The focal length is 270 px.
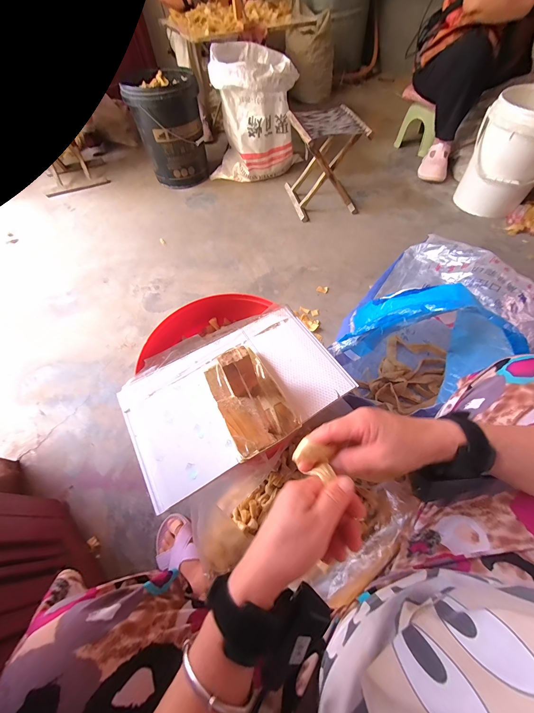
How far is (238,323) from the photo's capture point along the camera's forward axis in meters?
0.468

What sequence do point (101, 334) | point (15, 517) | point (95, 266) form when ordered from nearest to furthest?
point (15, 517)
point (101, 334)
point (95, 266)

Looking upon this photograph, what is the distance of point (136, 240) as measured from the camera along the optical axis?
1188 millimetres

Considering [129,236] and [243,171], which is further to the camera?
[243,171]

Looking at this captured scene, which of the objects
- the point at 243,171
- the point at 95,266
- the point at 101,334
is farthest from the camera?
the point at 243,171

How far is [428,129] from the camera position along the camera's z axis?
51.55 inches

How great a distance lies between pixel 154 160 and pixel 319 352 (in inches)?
55.89

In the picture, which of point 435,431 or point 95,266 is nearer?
point 435,431

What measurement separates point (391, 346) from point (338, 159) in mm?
772

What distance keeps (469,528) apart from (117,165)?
80.62 inches

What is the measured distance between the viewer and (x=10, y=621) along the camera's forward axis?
1.284 ft

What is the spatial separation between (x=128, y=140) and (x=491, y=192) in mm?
1941

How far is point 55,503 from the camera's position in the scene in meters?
0.636

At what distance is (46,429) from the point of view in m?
0.760

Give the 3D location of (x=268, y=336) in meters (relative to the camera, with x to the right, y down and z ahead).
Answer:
(0.002, -0.034, 0.454)

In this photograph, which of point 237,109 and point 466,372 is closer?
point 466,372

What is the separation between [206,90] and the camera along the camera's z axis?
1587 millimetres

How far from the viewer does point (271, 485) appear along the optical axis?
550 millimetres

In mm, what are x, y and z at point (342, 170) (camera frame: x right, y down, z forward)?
(401, -994, 1451)

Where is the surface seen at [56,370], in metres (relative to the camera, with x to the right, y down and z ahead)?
(-0.670, 0.045, 0.866)

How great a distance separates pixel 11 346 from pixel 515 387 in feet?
4.340

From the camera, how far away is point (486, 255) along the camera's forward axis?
0.806 metres

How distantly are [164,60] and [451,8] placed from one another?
1561 mm
